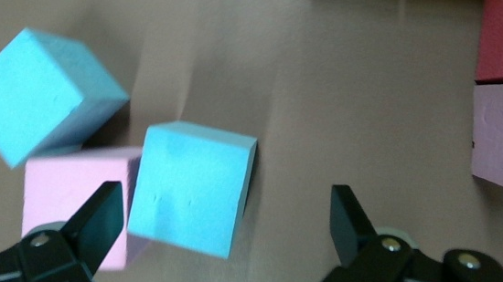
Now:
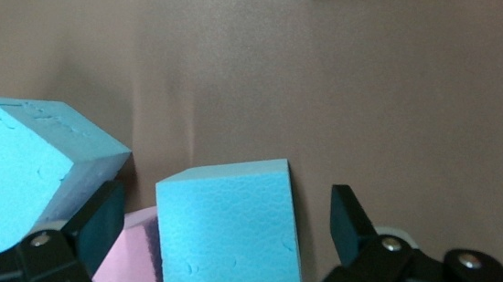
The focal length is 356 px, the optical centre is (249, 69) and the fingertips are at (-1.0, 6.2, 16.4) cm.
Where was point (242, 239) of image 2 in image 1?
[200, 188]
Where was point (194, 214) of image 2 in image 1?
[170, 159]
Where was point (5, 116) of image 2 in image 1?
[36, 49]
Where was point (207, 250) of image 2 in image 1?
[171, 188]
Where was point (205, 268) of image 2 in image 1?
[166, 201]
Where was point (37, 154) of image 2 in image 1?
[55, 85]
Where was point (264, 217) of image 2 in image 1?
[223, 178]
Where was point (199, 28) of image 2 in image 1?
[210, 10]
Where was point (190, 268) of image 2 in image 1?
[155, 197]
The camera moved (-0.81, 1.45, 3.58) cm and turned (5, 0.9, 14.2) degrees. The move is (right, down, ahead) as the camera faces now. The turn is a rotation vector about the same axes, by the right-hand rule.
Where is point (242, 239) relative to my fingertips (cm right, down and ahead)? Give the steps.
In image 1: (200, 188)
Lens distortion: small
Corrected for the turn = (200, 188) rotated by (-5, -0.9, -14.2) degrees = (228, 233)
Shift in x = 228 − 242 = -14 px
Pixels from centre = 228 − 249 = -21 px
Depth = (focal length × move right − pixels from centre × move ahead) / shift = (356 × (-0.81) − (-21) × 3.58) / (-14) = (-288.36 − (-75.18)) / (-14) = -213.18 / (-14) = 15.2 cm
Right of the camera = (x − centre x) × depth / focal length = (242 − 249) × 15.2 / 356 = -0.3 cm
Down from the camera = (y − centre y) × depth / focal length = (239 − 69) × 15.2 / 356 = 7.3 cm
From the fingertips = (right, down, depth) − fingertips = (-0.3, 7.3, 15.2) − (-1.0, 6.2, 16.4) = (0.7, 1.1, -1.2) cm
If I closed now, would that point be between the fingertips? maybe
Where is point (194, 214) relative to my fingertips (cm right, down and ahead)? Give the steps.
In image 1: (170, 159)
Lens distortion: small
Corrected for the turn = (170, 159) rotated by (-5, -0.9, -14.2) degrees = (191, 211)
Shift in x = 191 − 194 = -3 px, too small to triangulate
Estimated depth ≈ 15.3 cm
Right of the camera = (x − centre x) × depth / focal length = (194 − 249) × 15.3 / 356 = -2.4 cm
Down from the camera = (y − centre y) × depth / focal length = (214 − 69) × 15.3 / 356 = 6.2 cm
From the fingertips = (right, down, depth) − fingertips = (-2.4, 6.2, 15.3) − (-1.0, 6.2, 16.4) = (-1.4, 0.0, -1.1) cm
If I closed now, would that point be between the fingertips? yes
